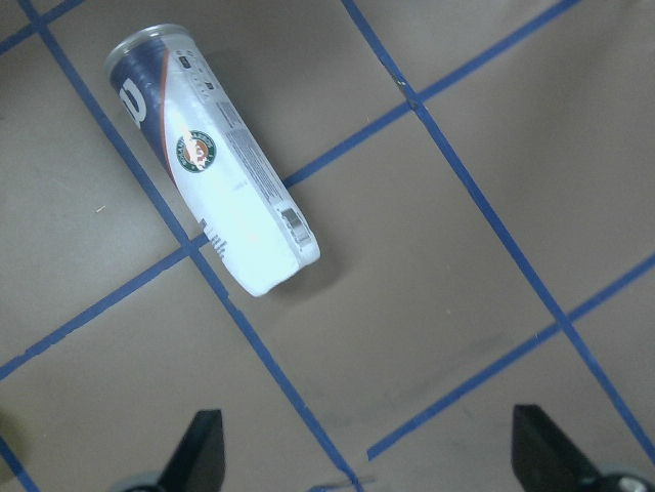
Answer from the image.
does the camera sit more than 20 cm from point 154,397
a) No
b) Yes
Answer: b
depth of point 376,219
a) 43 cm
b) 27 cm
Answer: a
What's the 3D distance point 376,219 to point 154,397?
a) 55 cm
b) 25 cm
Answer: b
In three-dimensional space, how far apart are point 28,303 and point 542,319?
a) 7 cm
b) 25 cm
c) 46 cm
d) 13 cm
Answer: c
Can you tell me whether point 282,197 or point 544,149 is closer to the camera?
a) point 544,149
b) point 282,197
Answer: b
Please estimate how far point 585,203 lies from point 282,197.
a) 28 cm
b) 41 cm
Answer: a
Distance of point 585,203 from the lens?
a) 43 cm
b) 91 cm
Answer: a
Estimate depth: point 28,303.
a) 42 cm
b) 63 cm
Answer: a
